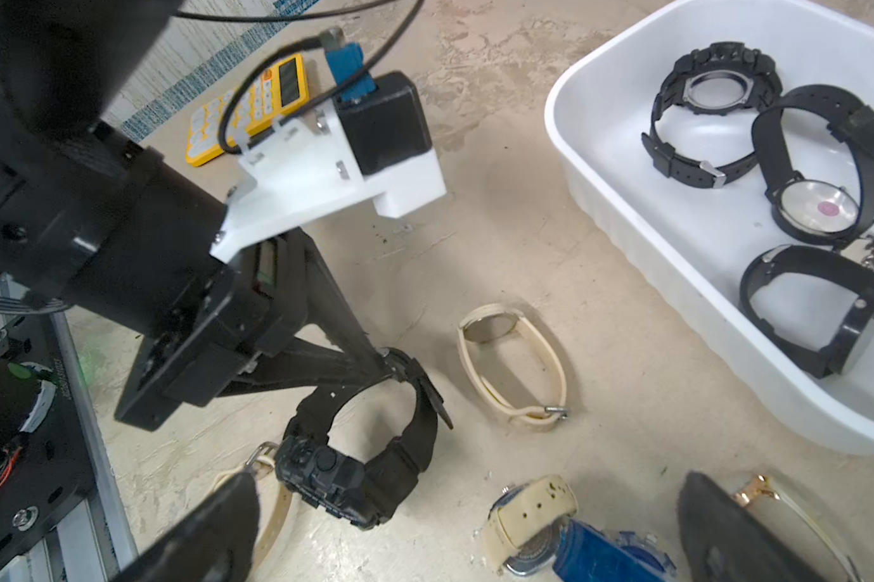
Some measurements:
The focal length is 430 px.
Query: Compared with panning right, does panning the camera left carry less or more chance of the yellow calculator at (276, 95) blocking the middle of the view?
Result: more
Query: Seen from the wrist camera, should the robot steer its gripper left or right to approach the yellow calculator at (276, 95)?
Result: left
